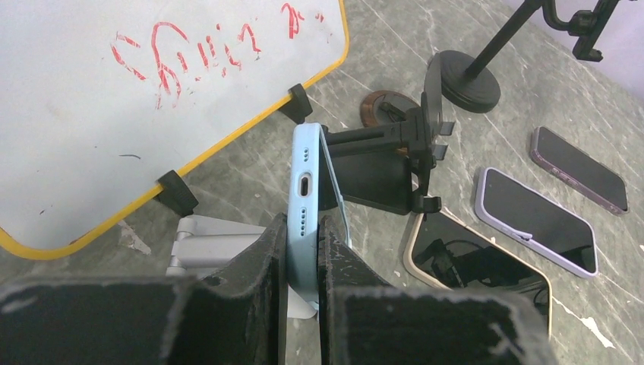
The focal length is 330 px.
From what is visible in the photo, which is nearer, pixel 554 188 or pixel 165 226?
pixel 165 226

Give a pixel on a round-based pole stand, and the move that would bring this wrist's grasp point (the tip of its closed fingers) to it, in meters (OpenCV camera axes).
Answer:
[471,84], offset (0.217, -0.158, 0.308)

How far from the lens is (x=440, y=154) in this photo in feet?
1.196

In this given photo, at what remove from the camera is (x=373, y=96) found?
0.391 meters

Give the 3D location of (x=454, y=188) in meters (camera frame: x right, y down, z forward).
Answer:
(0.149, 0.004, 0.366)

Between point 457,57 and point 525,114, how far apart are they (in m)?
0.136

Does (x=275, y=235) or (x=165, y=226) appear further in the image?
(x=165, y=226)

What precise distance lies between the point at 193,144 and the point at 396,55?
0.335 m

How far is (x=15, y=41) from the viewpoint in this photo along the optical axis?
16.3 cm

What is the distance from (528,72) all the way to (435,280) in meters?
0.475

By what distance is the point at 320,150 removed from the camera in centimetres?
15.4

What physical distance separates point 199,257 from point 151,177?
6.8 cm

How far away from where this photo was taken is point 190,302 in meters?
0.038

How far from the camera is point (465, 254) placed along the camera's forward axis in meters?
0.311

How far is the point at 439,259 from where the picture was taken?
299mm

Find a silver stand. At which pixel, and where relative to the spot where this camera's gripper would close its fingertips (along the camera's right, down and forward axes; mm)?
(209, 241), offset (-69, 20, 69)

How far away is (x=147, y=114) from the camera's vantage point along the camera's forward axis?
220mm

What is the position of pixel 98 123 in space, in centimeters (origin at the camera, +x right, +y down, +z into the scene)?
(-13.6, -3.7, 19.8)

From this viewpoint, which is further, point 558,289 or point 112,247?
point 558,289
